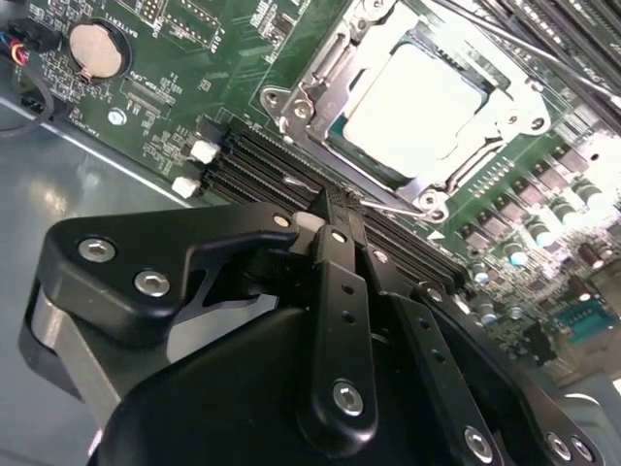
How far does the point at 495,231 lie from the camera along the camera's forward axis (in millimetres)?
179

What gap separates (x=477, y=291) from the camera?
211mm

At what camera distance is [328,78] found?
0.481 feet

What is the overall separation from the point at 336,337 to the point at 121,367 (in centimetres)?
3.8

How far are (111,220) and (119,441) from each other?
1.76 inches

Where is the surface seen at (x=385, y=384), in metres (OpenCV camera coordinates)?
(0.016, 0.031, 0.078)

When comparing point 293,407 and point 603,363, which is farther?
point 603,363

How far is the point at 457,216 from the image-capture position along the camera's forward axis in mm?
184

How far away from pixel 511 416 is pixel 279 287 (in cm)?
6.5

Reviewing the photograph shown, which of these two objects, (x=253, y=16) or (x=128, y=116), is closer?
(x=253, y=16)

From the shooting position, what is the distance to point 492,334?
0.230m

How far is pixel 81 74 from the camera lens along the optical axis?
0.496 ft

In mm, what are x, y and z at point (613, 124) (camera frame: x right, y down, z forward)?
(120, -42, 149)

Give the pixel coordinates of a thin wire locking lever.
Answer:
(393, 206)

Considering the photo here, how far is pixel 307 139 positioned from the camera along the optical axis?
6.49 inches

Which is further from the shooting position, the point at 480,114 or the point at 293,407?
the point at 480,114

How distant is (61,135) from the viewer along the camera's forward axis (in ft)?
0.549

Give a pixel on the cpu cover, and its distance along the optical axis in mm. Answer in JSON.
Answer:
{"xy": [325, 73], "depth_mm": 146}

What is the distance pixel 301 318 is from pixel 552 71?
13.6cm
